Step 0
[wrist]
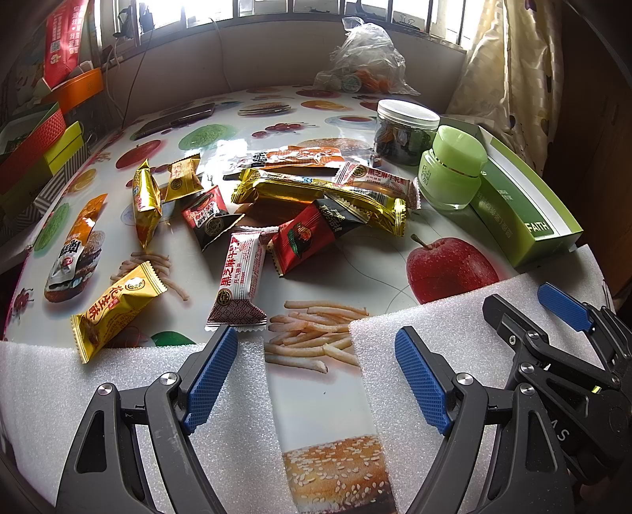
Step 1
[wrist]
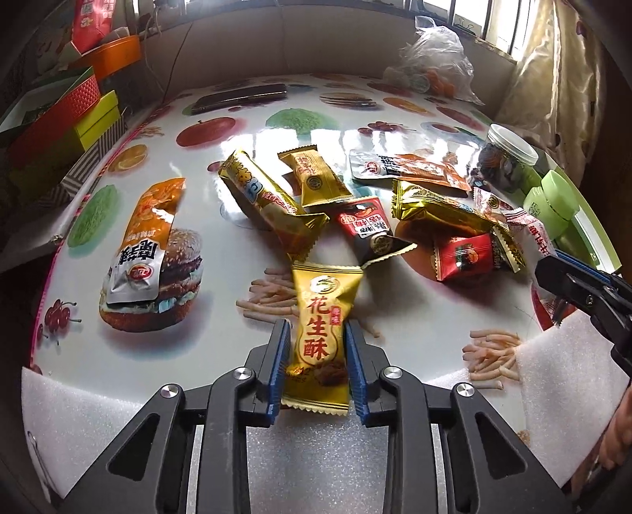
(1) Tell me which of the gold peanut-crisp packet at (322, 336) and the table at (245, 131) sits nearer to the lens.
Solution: The gold peanut-crisp packet.
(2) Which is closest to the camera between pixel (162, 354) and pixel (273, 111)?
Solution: Pixel (162, 354).
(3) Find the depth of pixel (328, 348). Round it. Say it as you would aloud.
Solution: Ten centimetres.
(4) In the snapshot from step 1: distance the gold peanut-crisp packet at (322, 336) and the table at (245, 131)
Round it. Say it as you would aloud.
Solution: Twenty-six centimetres.
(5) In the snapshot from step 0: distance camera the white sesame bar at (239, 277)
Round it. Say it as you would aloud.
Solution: Thirteen centimetres.
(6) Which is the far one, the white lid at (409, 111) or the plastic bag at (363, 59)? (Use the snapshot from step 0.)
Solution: The plastic bag.
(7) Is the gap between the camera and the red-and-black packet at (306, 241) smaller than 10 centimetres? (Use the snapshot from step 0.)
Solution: No.
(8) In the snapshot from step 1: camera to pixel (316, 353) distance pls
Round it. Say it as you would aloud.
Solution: Ten centimetres.
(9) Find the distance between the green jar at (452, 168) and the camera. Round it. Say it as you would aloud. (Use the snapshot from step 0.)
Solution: Sixteen centimetres.
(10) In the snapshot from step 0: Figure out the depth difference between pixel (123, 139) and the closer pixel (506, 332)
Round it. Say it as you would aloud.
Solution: Twenty-three centimetres.
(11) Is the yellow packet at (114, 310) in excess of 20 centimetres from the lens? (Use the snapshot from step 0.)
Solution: No.
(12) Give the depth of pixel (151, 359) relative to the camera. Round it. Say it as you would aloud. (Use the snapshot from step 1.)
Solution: Eleven centimetres.
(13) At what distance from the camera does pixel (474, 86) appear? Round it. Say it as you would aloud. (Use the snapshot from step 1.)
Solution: Forty-eight centimetres.
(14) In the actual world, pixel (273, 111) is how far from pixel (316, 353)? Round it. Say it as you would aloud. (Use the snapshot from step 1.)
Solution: Thirty-two centimetres.
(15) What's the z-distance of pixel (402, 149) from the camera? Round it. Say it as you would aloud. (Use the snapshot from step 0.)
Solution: Twenty-three centimetres.
